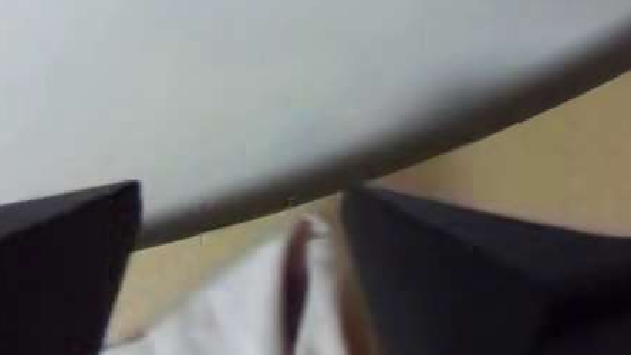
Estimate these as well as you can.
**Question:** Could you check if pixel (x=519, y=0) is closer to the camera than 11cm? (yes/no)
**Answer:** No.

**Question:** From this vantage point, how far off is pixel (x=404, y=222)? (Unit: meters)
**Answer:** Around 0.095m.

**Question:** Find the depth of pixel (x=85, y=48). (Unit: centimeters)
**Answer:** Around 18.9cm.

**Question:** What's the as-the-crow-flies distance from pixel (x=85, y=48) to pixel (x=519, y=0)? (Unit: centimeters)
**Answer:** Around 20.8cm.

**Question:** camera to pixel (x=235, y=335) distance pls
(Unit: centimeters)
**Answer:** Around 24.5cm.

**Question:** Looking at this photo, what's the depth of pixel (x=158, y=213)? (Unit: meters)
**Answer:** Around 0.313m.

